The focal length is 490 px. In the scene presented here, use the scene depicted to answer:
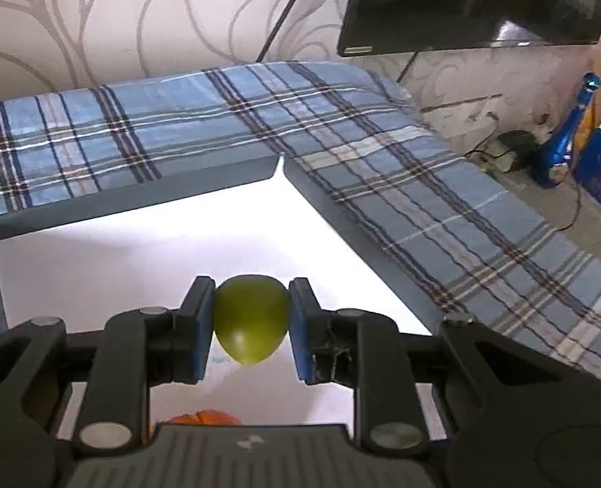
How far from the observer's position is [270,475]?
5.7cm

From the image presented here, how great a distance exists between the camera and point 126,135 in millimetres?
321

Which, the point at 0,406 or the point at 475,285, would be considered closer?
the point at 0,406

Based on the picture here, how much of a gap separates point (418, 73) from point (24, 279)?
733 millimetres

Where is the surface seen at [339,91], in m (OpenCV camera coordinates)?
(0.036, -0.136, 0.426)

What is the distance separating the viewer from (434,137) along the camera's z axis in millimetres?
410

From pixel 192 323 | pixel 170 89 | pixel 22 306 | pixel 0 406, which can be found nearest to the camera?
pixel 0 406

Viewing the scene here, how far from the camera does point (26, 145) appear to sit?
287 mm

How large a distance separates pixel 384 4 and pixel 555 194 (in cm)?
82.5

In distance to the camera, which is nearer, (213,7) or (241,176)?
(241,176)

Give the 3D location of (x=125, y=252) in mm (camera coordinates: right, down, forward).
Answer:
(-91, 6, 247)

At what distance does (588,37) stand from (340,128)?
3.231ft

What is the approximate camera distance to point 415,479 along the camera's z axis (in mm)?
57

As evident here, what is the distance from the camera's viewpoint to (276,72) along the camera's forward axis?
41.9 cm

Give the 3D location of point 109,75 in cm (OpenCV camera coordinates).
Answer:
(-20.6, -17.9, 48.1)

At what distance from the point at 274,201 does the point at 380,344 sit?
0.653 ft

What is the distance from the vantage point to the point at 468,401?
77 millimetres

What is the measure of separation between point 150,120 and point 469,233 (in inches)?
9.49

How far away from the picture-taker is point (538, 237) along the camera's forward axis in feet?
1.135

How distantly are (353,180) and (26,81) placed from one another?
0.346 meters

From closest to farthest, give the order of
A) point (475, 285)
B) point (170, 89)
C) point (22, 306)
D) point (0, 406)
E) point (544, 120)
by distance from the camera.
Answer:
point (0, 406) < point (22, 306) < point (475, 285) < point (170, 89) < point (544, 120)

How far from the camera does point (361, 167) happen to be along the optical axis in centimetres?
36.1

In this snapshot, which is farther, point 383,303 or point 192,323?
point 383,303
